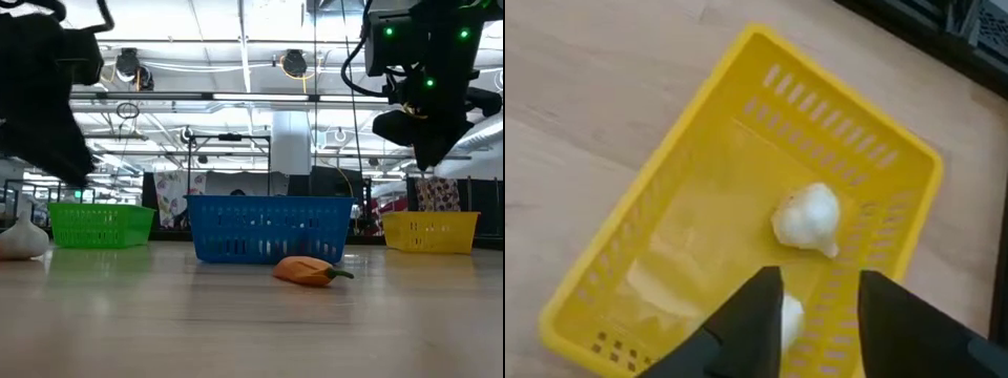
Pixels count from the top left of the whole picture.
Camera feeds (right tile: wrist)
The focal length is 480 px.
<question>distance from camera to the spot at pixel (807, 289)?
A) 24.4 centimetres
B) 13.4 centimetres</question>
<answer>A) 24.4 centimetres</answer>
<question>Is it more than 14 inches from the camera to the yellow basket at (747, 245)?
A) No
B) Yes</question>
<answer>A) No</answer>
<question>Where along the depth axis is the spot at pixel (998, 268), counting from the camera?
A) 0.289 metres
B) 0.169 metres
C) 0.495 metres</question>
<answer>A) 0.289 metres</answer>
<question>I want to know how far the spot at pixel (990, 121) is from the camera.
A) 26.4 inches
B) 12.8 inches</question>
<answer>B) 12.8 inches</answer>
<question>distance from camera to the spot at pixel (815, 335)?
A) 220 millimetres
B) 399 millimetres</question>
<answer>A) 220 millimetres</answer>
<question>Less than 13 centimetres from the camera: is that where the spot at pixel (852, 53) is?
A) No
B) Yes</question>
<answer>A) No</answer>
